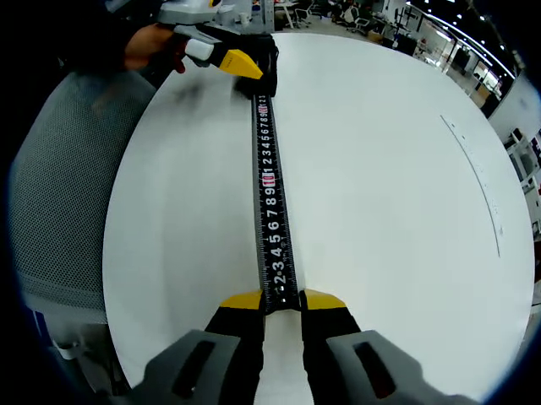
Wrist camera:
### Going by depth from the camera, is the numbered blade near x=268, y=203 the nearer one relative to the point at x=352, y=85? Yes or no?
Yes

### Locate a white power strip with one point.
Not in the image

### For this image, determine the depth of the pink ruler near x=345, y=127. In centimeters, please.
Not in frame

